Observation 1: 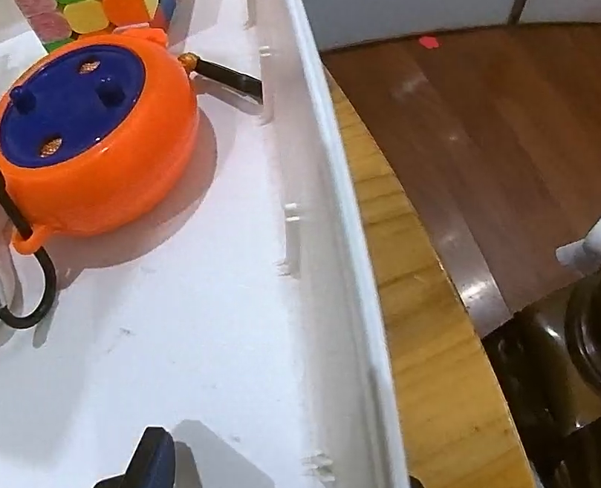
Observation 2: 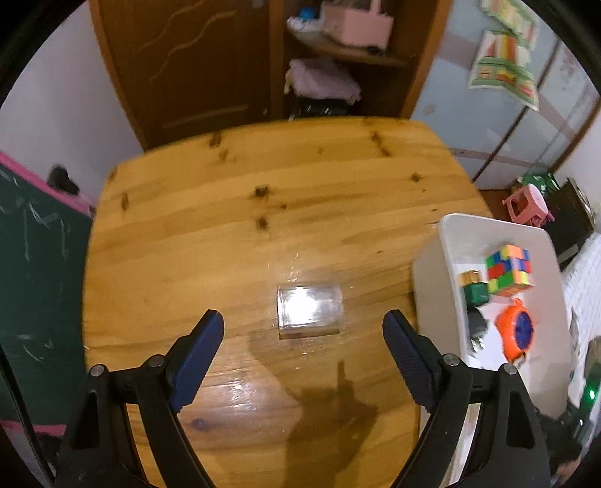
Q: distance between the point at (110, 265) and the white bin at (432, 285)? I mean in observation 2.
Roughly 15.5 in.

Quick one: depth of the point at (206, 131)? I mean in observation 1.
Roughly 6.6 in.

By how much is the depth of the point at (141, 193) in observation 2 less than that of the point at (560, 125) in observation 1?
29.1 in.

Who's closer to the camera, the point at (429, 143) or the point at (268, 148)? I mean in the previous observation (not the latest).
The point at (268, 148).

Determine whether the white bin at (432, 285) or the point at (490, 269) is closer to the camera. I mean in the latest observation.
The white bin at (432, 285).

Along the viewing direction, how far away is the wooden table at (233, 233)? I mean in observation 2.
Roughly 10.6 in.

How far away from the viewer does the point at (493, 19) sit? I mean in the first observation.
Roughly 45.0 in.

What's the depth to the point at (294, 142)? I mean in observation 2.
Roughly 13.5 in.

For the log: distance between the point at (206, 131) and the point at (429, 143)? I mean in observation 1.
Roughly 35.3 in.

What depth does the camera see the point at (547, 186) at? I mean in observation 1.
Roughly 37.3 in.

